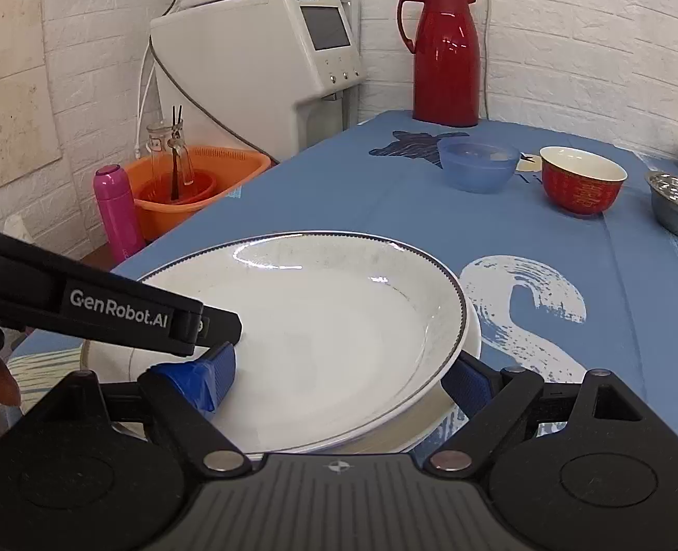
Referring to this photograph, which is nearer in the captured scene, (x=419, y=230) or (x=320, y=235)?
(x=320, y=235)

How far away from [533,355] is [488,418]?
0.172 m

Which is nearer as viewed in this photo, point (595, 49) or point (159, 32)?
point (595, 49)

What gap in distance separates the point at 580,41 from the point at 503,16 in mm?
169

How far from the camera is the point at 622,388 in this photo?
0.239 ft

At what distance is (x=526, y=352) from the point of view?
0.218 meters

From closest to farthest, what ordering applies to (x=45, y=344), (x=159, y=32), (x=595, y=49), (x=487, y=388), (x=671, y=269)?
(x=487, y=388) < (x=45, y=344) < (x=671, y=269) < (x=595, y=49) < (x=159, y=32)

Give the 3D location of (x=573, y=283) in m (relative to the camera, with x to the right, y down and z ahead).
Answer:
(0.186, 0.009, 0.268)

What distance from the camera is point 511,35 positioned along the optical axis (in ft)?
2.047

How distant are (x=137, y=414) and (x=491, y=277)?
10.35 inches

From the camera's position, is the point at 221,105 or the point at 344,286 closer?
the point at 344,286

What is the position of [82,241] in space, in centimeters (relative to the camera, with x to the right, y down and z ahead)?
(-62.8, -7.3, 79.7)

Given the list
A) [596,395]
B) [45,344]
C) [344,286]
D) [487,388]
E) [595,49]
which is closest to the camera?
[596,395]

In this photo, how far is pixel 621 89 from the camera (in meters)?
0.570

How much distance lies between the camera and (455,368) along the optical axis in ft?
0.387

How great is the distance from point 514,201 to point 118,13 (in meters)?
0.962

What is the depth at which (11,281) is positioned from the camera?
0.206ft

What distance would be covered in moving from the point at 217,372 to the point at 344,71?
0.739 m

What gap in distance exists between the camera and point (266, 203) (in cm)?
40.4

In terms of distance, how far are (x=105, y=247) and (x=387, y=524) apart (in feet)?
2.708

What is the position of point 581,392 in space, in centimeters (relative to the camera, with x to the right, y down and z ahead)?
(5.6, 2.8, 7.5)

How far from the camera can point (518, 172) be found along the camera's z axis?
0.468 m

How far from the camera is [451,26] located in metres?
0.594
